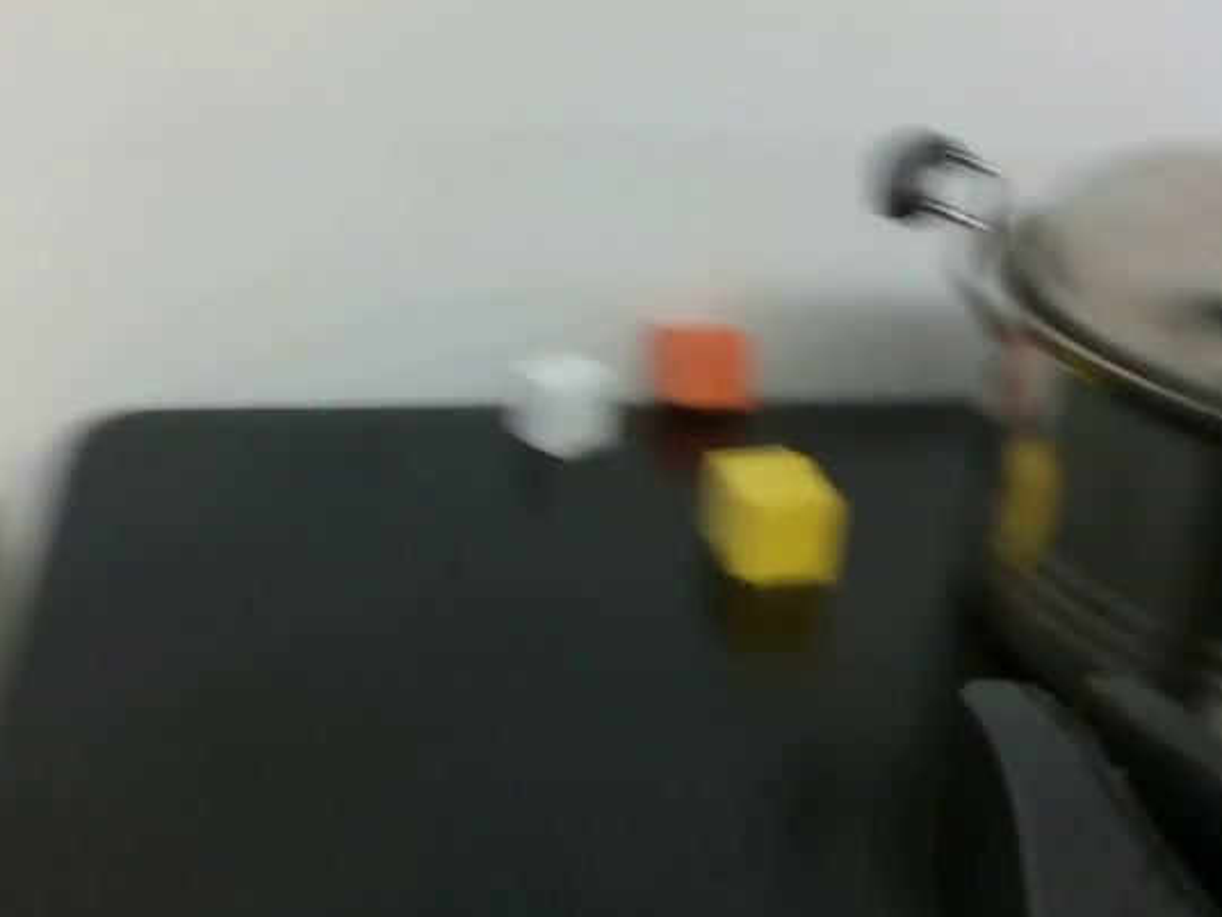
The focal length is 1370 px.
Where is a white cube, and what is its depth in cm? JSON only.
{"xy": [564, 393], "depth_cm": 61.9}
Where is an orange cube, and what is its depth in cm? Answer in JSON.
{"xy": [696, 359], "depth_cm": 67.0}
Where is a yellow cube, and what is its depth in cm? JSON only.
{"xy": [771, 516], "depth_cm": 53.7}
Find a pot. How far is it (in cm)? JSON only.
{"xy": [1111, 290], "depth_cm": 43.3}
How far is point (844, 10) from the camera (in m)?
0.60
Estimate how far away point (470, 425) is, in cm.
66.6
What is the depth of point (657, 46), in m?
0.60
